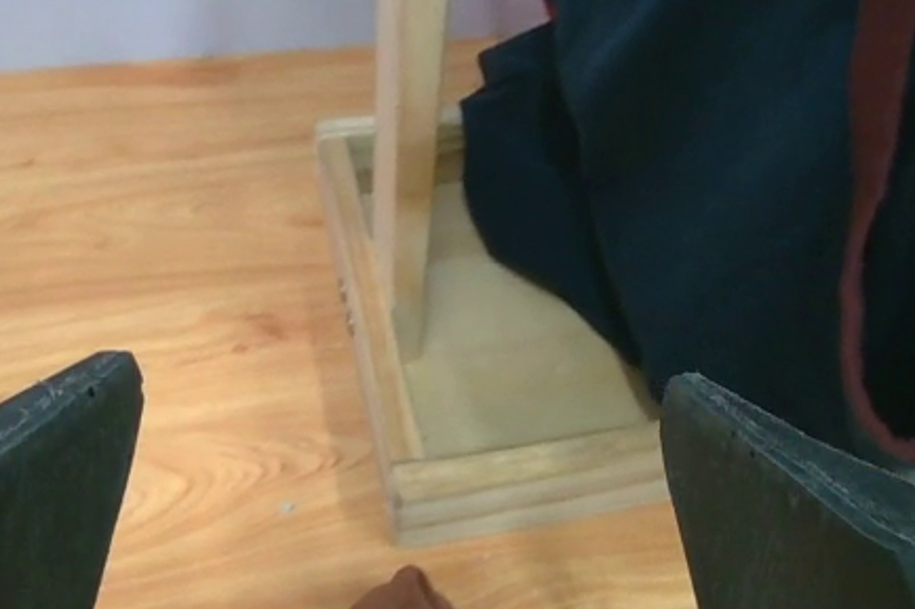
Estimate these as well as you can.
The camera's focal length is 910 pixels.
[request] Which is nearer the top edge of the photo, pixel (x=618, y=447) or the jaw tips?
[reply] the jaw tips
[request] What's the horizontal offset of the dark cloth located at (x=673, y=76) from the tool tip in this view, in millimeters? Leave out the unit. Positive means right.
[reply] 93
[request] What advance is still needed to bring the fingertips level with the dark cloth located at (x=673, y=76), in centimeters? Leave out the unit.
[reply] 17.9
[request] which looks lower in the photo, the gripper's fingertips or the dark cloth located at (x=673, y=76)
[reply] the gripper's fingertips
